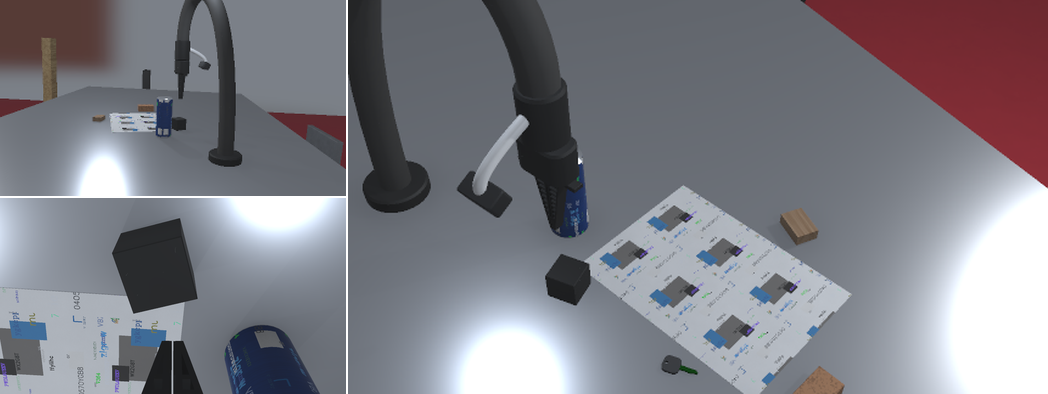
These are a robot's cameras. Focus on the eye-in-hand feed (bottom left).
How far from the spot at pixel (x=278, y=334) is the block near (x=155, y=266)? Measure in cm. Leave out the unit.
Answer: 11.0
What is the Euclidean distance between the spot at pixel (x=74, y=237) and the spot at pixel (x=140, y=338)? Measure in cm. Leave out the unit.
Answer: 9.0
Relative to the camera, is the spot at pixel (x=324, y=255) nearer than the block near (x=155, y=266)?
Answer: No
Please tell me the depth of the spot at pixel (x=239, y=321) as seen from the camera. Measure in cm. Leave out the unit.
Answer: 26.3
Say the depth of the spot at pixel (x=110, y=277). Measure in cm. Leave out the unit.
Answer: 24.6
